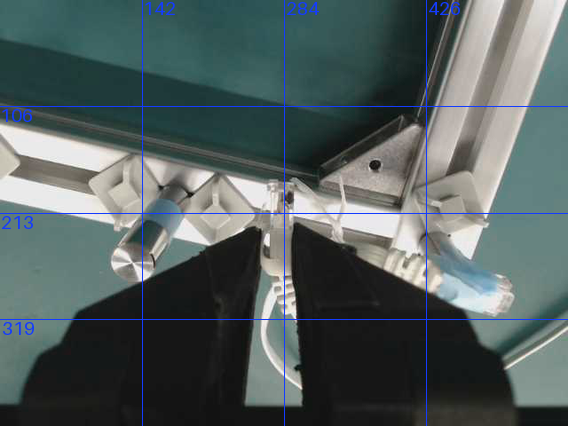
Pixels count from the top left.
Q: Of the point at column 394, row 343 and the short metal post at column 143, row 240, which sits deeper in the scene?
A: short metal post at column 143, row 240
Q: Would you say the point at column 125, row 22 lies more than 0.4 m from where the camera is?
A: Nope
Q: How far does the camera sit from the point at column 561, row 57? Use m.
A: 0.211
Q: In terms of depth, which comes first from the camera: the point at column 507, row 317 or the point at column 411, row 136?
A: point at column 411, row 136
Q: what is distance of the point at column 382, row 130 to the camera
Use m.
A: 0.216
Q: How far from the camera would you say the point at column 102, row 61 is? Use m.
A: 0.216
